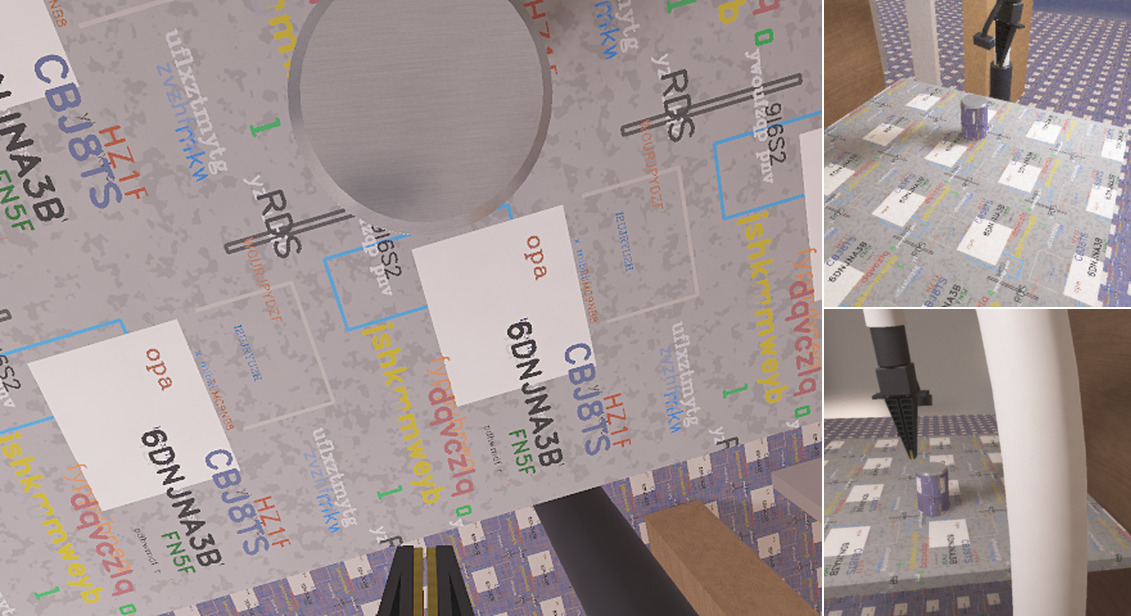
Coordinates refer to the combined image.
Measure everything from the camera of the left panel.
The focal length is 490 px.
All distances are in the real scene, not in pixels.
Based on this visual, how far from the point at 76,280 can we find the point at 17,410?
0.081 meters

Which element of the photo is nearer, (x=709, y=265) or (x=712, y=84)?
(x=712, y=84)

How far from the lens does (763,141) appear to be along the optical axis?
0.818 feet

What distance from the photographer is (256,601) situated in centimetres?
126.3

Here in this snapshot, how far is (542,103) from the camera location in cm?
13.4

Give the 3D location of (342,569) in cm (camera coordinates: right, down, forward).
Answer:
(-17.7, 67.5, 125.7)

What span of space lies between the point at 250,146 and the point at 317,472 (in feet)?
0.586

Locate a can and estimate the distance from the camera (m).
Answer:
(420, 107), 0.132 m

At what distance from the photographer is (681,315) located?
0.268m

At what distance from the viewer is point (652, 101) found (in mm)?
241

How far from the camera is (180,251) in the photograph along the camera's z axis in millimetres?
244

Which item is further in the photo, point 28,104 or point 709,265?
point 709,265

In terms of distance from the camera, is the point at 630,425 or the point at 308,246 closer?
the point at 308,246

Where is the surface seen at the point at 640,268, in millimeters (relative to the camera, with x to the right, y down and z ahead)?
(123, -21, 261)

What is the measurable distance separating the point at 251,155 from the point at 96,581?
25.9 centimetres

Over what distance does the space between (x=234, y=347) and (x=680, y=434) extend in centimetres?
25.7

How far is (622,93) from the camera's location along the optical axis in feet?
0.787

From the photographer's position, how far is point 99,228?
0.239 meters
